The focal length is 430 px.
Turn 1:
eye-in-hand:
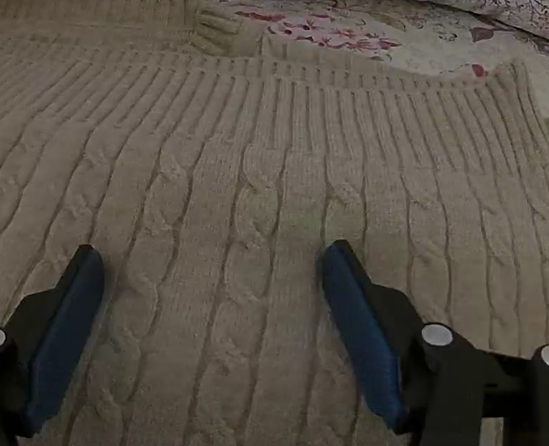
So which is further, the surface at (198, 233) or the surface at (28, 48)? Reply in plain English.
It would be the surface at (28, 48).
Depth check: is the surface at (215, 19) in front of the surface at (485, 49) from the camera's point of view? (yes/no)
Yes
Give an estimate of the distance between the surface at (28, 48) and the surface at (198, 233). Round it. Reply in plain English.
I get 15 centimetres.
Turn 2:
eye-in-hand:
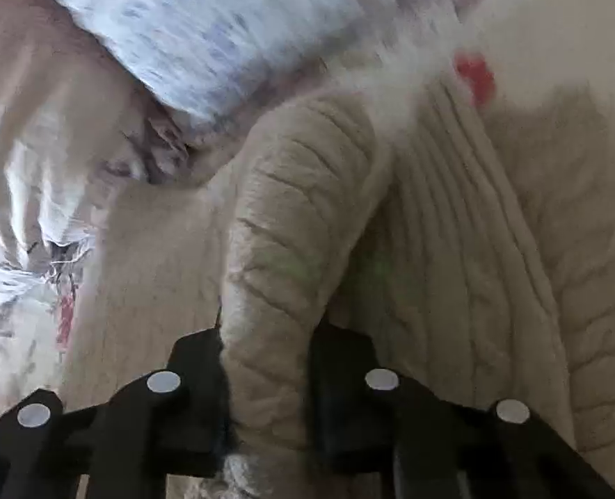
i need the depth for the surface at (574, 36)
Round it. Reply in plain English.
The camera is 16 centimetres from the surface at (574, 36).
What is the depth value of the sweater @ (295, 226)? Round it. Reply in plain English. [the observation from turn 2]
About 10 centimetres.
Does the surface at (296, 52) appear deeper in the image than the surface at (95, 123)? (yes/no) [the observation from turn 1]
Yes
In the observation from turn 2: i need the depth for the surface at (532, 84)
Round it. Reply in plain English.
About 17 centimetres.
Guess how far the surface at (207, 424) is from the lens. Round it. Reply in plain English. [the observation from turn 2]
I'd estimate 8 centimetres.
